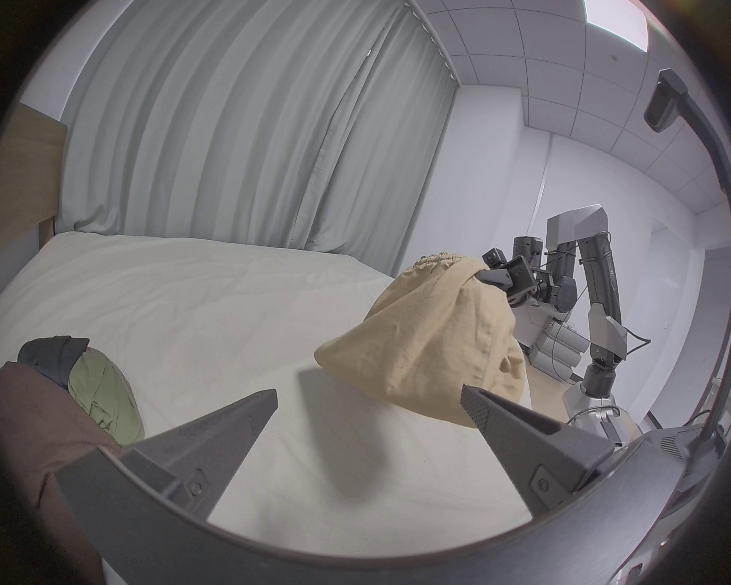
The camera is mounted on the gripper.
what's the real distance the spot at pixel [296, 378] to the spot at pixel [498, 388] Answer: 11.6 in
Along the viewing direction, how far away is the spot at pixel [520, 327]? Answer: 82.5 in
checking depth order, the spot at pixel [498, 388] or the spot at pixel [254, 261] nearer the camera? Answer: The spot at pixel [498, 388]
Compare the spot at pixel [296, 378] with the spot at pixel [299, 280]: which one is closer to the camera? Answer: The spot at pixel [296, 378]
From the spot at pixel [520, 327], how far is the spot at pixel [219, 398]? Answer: 114.0 in
